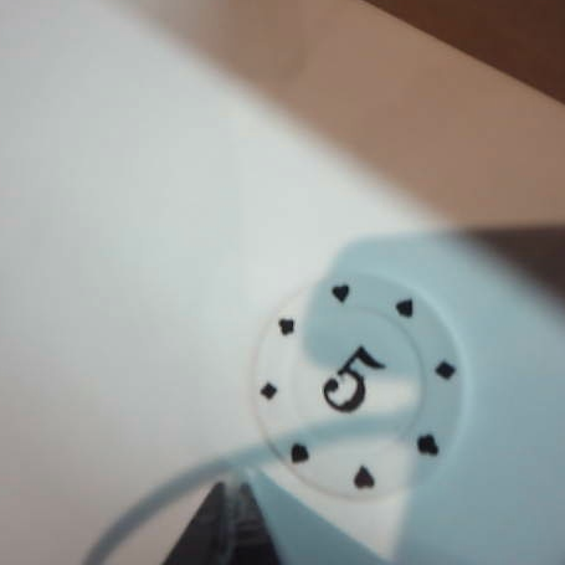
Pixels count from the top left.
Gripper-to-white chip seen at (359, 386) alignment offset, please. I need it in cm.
Right by 2.2 cm / up by 1.1 cm.
